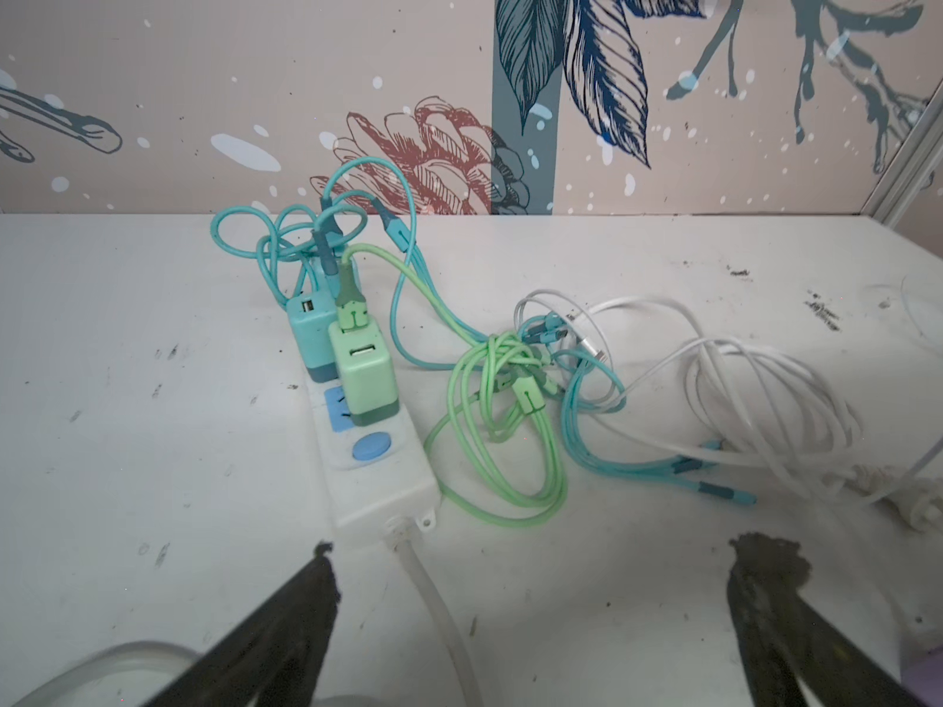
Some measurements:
> gripper close to the white power strip at (382, 489): should it move right or left to back off?
Right.
> What lateral direction should the gripper take to retreat from the loose three-prong plug at (927, 495)?
Left.
